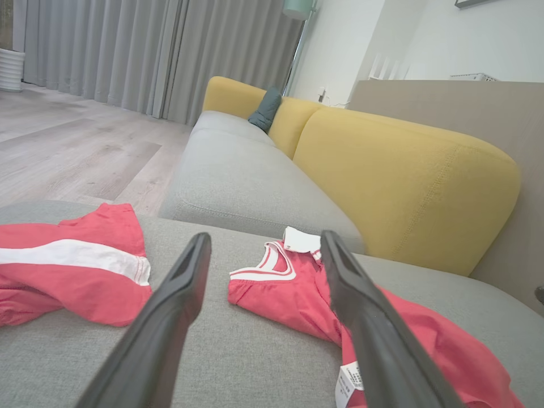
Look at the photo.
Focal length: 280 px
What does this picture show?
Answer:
Two dark gripper fingers reach over red and white clothing lying on a grey sofa with yellow back cushions, in a room with a pale wood floor and grey curtains.
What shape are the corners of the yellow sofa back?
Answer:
Rounded
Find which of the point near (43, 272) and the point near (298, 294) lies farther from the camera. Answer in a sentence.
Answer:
Comparing the point near (298, 294) and the point near (43, 272), the more distant object is the point near (298, 294).
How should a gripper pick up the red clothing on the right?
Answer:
Pinch a fold of the fabric and lift gently
